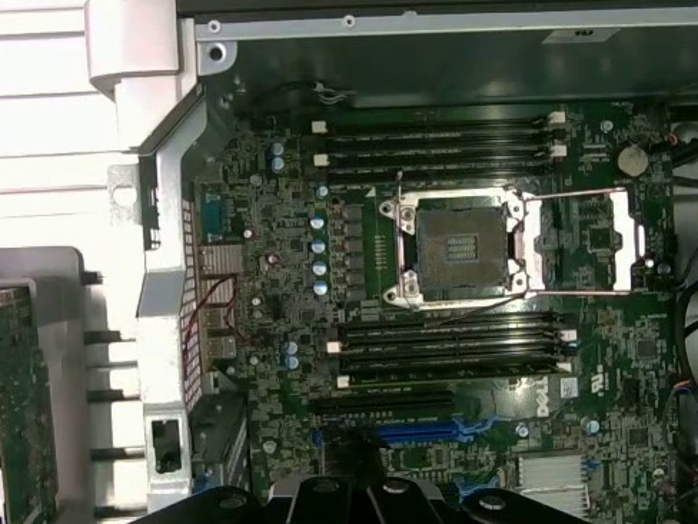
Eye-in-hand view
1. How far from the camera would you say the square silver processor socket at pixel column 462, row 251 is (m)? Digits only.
0.362
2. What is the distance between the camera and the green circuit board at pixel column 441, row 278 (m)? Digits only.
0.361
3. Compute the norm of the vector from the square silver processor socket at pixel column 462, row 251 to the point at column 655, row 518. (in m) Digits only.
0.223
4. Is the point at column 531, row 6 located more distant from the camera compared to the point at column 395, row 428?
Nope
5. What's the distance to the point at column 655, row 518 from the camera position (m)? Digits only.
0.378
